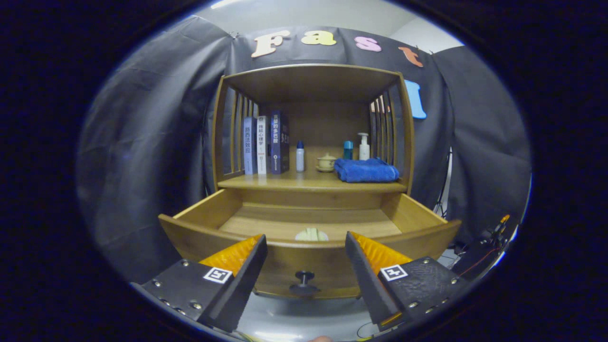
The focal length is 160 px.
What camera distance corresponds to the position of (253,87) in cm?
43.8

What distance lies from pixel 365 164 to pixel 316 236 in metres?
0.298

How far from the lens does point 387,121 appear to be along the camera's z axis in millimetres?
462

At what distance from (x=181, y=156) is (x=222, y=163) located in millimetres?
359

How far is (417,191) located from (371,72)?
808 mm

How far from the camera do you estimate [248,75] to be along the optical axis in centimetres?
34.4

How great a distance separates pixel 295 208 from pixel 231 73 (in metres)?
0.983

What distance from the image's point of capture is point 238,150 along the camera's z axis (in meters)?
0.521

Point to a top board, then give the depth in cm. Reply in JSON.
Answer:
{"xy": [311, 76], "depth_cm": 38.0}

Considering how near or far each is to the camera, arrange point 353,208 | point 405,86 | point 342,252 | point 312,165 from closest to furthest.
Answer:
point 342,252 < point 405,86 < point 353,208 < point 312,165

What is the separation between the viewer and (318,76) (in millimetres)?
380

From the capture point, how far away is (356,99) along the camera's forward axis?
575 millimetres

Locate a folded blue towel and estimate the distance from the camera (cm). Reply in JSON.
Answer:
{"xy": [366, 170], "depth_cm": 40.9}

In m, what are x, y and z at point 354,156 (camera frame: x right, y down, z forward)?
(0.220, -0.112, 0.687)

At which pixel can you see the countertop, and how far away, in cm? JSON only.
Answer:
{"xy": [308, 183], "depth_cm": 42.6}

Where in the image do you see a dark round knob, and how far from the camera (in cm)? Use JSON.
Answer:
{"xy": [304, 280], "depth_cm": 16.7}

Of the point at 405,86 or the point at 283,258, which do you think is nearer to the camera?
the point at 283,258

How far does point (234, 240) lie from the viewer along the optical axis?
0.558ft

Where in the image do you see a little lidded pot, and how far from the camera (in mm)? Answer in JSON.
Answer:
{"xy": [326, 162], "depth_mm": 592}

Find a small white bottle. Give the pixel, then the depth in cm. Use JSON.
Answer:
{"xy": [299, 156], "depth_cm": 60.7}

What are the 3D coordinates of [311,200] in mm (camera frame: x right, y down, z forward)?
(16, 88, 504)

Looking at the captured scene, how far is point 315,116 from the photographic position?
66.5 cm

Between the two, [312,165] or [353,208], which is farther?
[312,165]
